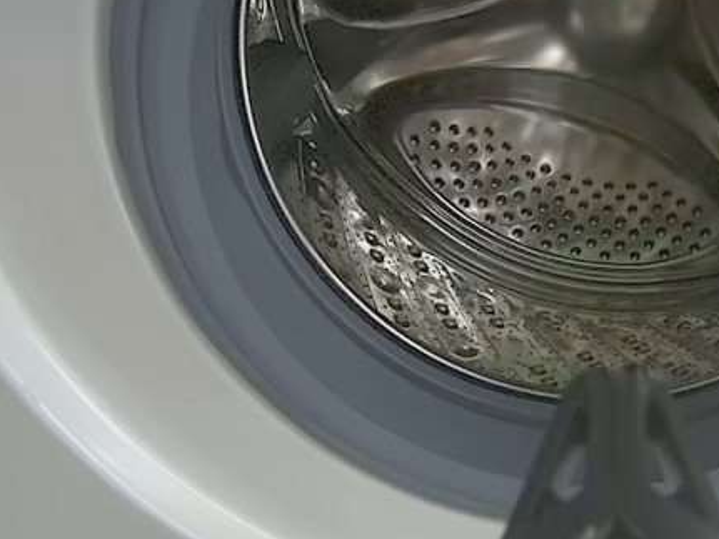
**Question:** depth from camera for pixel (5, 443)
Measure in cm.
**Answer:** In camera coordinates, pixel (5, 443) has a depth of 42.3 centimetres.

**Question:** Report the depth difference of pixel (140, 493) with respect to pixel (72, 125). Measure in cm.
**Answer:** From the camera, pixel (140, 493) is more distant than pixel (72, 125) by 6.1 centimetres.

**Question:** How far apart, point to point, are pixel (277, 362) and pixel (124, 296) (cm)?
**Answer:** Measured in 3D, the distance from pixel (277, 362) to pixel (124, 296) is 6.7 centimetres.

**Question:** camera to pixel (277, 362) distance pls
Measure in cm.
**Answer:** The distance between the lens and pixel (277, 362) is 37.8 centimetres.

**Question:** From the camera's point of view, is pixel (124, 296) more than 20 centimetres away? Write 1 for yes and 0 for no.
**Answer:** 1

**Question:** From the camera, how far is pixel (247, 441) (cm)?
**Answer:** Seen from the camera, pixel (247, 441) lies at a depth of 40.9 centimetres.

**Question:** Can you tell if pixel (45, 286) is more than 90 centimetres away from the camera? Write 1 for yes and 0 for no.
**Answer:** 0

